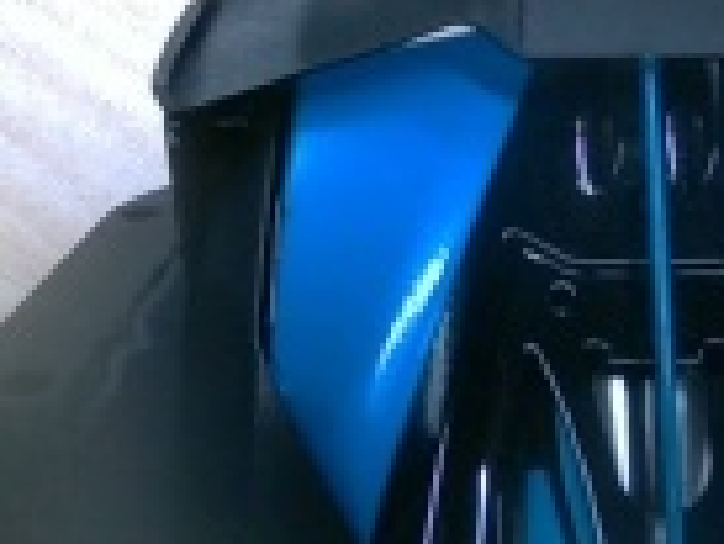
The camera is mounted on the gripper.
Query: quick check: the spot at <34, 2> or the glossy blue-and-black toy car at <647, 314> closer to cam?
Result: glossy blue-and-black toy car at <647, 314>
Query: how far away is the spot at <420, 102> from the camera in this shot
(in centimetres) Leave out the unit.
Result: 7.0
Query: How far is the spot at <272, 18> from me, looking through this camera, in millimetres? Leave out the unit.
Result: 72
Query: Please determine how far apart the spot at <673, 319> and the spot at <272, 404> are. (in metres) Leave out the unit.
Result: 0.025
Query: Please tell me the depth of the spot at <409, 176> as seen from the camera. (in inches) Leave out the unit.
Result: 2.8
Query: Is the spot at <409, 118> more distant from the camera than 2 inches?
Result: yep
